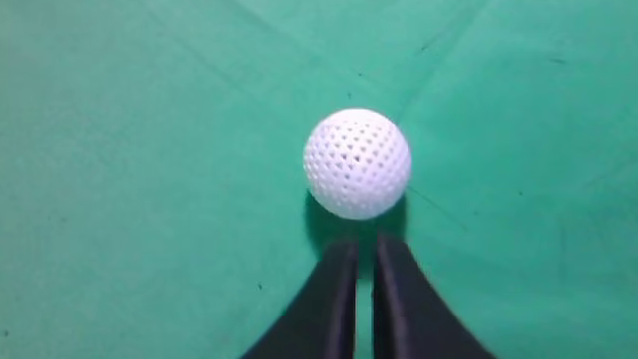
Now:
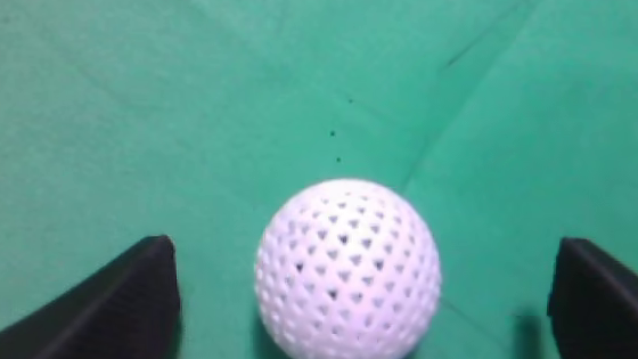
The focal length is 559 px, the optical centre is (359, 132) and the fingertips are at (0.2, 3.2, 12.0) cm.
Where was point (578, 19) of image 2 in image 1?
[504, 20]
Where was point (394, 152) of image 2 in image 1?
[389, 105]
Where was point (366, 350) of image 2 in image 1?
[368, 198]
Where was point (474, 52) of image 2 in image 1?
[438, 43]
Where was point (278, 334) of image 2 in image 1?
[317, 188]
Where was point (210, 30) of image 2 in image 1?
[274, 35]
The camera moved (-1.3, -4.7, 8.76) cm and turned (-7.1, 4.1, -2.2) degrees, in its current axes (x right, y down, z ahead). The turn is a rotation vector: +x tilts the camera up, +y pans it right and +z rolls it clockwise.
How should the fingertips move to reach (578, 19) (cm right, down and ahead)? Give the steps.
Match in image 1: (504, 20)
Lens distortion: small
Corrected for the turn = (504, 20) rotated by (7.1, -4.1, 2.2) degrees = (472, -47)
Shift in x = 472 − 578 = -106 px
Pixels from centre = 472 − 359 = 113 px
Depth = (focal length × move right − pixels from centre × move ahead) ÷ shift = (559 × (-1.3) − 113 × 8.76) ÷ (-106) = (-726.7 − 989.88) ÷ (-106) = -1716.58 ÷ (-106) = 16.2 cm
Right of the camera = (x − centre x) × depth ÷ focal length = (578 − 359) × 16.2 ÷ 559 = 6.3 cm
Down from the camera = (y − centre y) × depth ÷ focal length = (19 − 132) × 16.2 ÷ 559 = -3.3 cm
Offset = (right, down, depth) − fingertips = (6.3, -3.3, 16.2) − (0.2, 3.2, 12.0) = (6.1, -6.5, 4.2) cm
Would the fingertips close on that exact spot? no
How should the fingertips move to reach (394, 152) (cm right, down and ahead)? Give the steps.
Match in image 1: (389, 105)
Lens distortion: small
Corrected for the turn = (389, 105) rotated by (7.1, -4.1, 2.2) degrees = (351, 35)
Shift in y = 35 − 152 = -117 px
Pixels from centre = 35 − 132 = -97 px
Depth = (focal length × move down − pixels from centre × move ahead) ÷ shift = (559 × (-4.7) − (-97) × 8.76) ÷ (-117) = (-2627.3 − (-849.72)) ÷ (-117) = -1777.58 ÷ (-117) = 15.2 cm
Right of the camera = (x − centre x) × depth ÷ focal length = (394 − 359) × 15.2 ÷ 559 = 1.0 cm
Down from the camera = (y − centre y) × depth ÷ focal length = (152 − 132) × 15.2 ÷ 559 = 0.5 cm
Offset = (right, down, depth) − fingertips = (1.0, 0.5, 15.2) − (0.2, 3.2, 12.0) = (0.8, -2.7, 3.2) cm
Would the fingertips close on that exact spot? no
